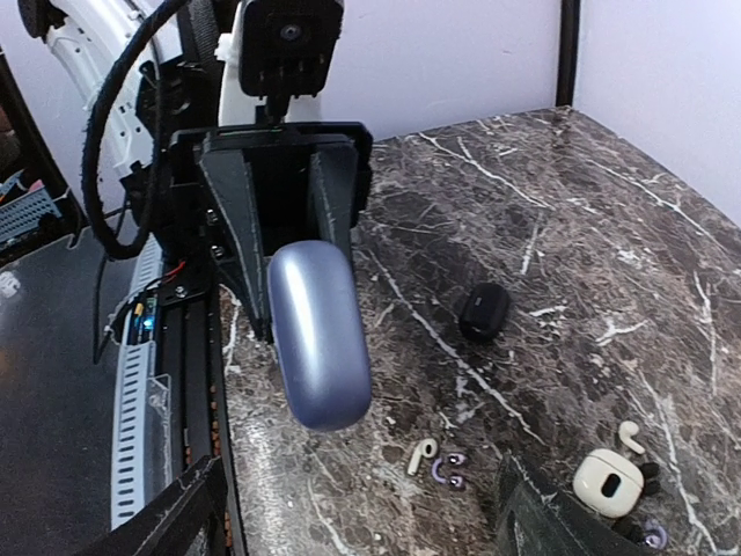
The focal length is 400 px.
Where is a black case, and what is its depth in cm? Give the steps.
Location: (483, 311)
Edge pixels: (463, 301), (505, 322)
Span in pixels = √((505 − 463)² + (322 − 301)²) = 47 px
True span ≈ 4.3 cm
Distance from the camera = focal length × true span / span in pixels = 400 × 4.3 / 47 = 36.6 cm
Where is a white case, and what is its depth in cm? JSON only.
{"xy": [608, 477], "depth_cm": 21.9}
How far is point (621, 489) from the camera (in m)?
0.210
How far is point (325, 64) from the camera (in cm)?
13.8
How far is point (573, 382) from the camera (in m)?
0.301
